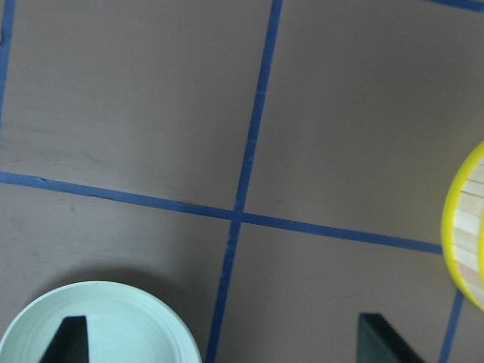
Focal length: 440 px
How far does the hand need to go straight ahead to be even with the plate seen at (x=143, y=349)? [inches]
10.6 in

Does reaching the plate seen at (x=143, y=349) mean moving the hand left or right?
left

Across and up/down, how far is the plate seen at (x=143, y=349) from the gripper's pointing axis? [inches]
2.2 in left / 6.1 in down

